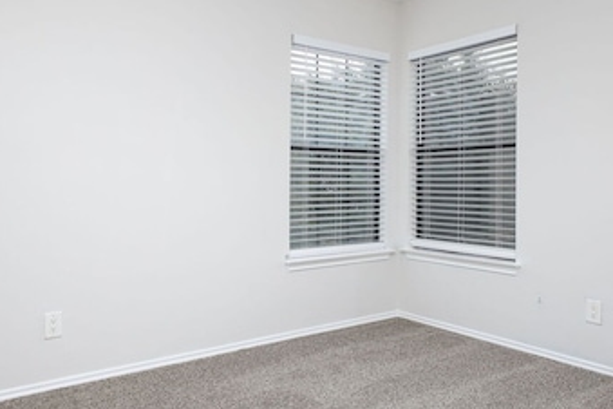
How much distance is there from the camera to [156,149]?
10.4 feet

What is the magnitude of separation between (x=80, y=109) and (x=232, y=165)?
0.97 m

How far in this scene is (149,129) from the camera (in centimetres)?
313

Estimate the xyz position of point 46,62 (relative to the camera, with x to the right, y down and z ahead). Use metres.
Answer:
(-1.33, -0.73, 2.79)

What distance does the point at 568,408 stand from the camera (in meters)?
2.63

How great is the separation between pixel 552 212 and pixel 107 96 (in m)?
2.67

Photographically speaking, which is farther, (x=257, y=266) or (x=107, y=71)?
(x=257, y=266)

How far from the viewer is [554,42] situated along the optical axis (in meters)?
3.28

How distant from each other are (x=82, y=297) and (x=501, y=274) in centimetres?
255

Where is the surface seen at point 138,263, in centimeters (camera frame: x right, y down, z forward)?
(-95, 32, 313)

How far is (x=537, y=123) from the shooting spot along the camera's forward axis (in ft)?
11.1

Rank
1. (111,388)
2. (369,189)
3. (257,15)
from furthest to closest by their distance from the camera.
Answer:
(369,189), (257,15), (111,388)

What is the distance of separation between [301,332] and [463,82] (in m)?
2.09

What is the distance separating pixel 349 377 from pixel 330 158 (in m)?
1.59

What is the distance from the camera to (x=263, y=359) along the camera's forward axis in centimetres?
336

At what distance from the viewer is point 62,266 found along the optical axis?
289 centimetres

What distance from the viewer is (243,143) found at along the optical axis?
3533mm

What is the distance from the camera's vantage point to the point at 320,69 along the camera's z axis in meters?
3.92

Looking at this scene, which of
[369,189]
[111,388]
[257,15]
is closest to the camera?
[111,388]

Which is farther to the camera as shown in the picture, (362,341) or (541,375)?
(362,341)

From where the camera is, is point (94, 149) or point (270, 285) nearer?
point (94, 149)

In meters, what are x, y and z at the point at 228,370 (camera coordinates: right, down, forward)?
(-0.44, 0.92, 3.17)

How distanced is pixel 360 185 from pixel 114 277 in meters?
1.92
